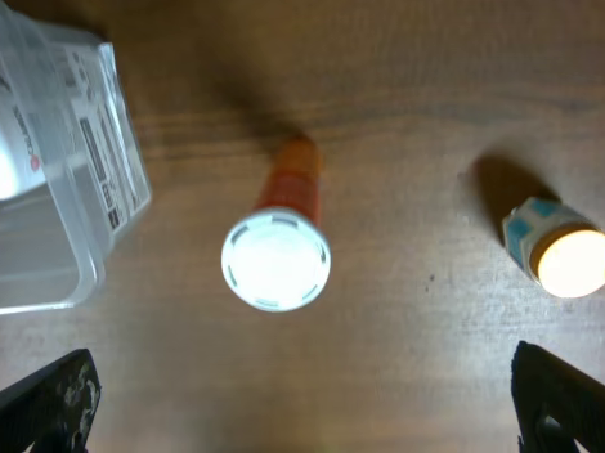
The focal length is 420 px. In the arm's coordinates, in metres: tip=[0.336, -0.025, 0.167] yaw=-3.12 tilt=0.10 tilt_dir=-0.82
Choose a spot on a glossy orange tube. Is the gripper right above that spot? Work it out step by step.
Glossy orange tube: pixel (294, 182)
Where the gripper would land: (297, 287)
Offset right in the picture ≈ -0.005 m
Offset up in the picture ≈ 0.021 m
Picture right, in the arm's axes = (cos(yaw), sin(yaw)) = (cos(-3.12), sin(-3.12)) = (-1.000, -0.022)
Picture up, in the arm's axes = (-sin(yaw), cos(yaw)) = (0.022, -1.000)
Move = offset right * picture right + offset up * picture up = -0.005 * (-1.000, -0.022) + 0.021 * (0.022, -1.000) = (0.005, -0.021) m
Target = tip + move = (0.336, -0.025) + (0.005, -0.021) = (0.341, -0.046) m
Length of the move = sqrt(0.005^2 + (-0.021)^2) = 0.022 m
Lined up (within 0.02 m)? 0.022 >= 0.02, so no
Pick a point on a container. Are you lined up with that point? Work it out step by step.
Container: pixel (563, 251)
Where the gripper would land: (297, 287)
Offset right in the picture ≈ 0.132 m
Offset up in the picture ≈ -0.023 m (measured parallel to the ground, though from here the point appears above the landing spot)
Picture right, in the arm's axes = (cos(yaw), sin(yaw)) = (cos(-3.12), sin(-3.12)) = (-1.000, -0.022)
Picture up, in the arm's axes = (-sin(yaw), cos(yaw)) = (0.022, -1.000)
Move = offset right * picture right + offset up * picture up = 0.132 * (-1.000, -0.022) + (-0.023) * (0.022, -1.000) = (-0.133, 0.020) m
Target = tip + move = (0.336, -0.025) + (-0.133, 0.020) = (0.203, -0.005) m
Length of the move = sqrt((-0.133)^2 + 0.020^2) = 0.134 m
Lined up (within 0.02 m)? 0.134 >= 0.02, so no
